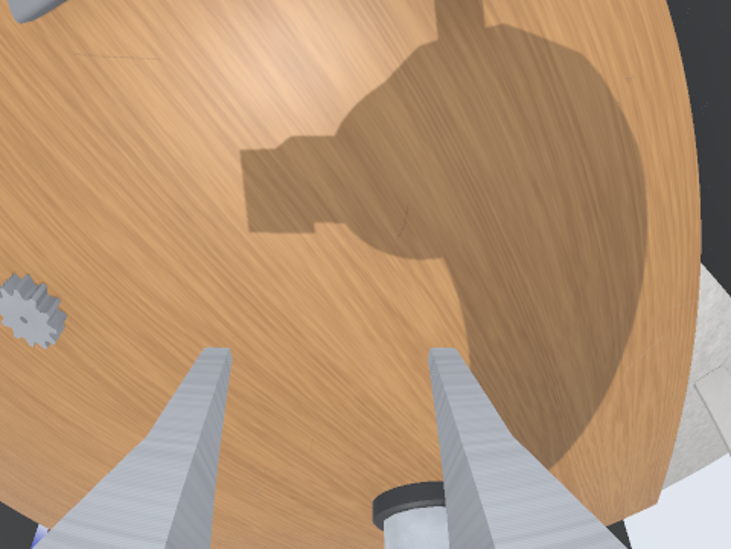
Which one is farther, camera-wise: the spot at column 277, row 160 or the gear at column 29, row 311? The gear at column 29, row 311.
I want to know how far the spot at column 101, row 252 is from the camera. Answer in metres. Approximately 0.165 metres.
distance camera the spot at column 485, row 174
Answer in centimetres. Approximately 15.3 centimetres.
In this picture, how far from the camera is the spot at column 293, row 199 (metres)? Approximately 0.156 metres.
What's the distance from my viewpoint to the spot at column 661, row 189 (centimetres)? Approximately 15.7 centimetres.
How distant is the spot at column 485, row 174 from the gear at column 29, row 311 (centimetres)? Approximately 23.0 centimetres.
